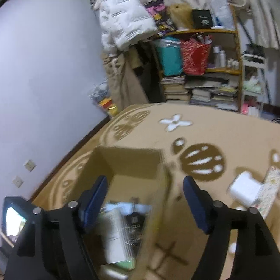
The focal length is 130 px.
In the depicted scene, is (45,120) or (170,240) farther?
(45,120)

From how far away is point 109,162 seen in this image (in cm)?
29.5

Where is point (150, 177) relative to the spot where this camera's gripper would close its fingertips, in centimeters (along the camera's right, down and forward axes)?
(1.7, 4.5, 16.4)

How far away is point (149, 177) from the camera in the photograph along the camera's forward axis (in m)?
0.292

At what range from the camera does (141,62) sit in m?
1.035

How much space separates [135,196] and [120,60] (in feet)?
3.370

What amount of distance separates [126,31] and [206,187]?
84.5 centimetres

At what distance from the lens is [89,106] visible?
1.205 meters

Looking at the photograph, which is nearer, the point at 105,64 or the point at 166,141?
the point at 166,141

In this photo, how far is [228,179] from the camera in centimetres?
23.3

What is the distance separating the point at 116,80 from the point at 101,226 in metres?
1.082

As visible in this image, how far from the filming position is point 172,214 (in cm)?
22.5

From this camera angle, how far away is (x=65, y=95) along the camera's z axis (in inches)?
39.19

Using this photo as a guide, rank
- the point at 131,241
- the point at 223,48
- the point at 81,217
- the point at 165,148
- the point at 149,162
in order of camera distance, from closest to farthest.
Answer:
1. the point at 81,217
2. the point at 131,241
3. the point at 149,162
4. the point at 165,148
5. the point at 223,48

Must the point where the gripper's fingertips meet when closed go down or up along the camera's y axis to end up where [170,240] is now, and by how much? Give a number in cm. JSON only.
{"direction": "down", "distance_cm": 14.4}

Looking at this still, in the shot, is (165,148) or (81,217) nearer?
(81,217)

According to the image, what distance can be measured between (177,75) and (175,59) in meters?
0.157

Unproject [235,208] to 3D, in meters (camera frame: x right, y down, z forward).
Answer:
(0.185, 0.133, 0.183)

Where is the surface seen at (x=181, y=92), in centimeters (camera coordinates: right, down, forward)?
(35.0, -40.5, 104.5)

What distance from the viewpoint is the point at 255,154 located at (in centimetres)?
24.5

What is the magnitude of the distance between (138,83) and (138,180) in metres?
0.977

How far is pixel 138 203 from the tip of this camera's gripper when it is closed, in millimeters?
136

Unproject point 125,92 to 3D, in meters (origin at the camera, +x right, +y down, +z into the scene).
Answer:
(-0.131, -0.424, 1.146)

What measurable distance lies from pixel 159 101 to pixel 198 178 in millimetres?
1086

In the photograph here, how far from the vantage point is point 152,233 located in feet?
0.533

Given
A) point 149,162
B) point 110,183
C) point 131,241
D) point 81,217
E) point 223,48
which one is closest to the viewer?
point 81,217

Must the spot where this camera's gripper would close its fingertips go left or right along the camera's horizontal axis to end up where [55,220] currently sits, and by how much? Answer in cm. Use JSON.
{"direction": "left", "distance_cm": 5.8}
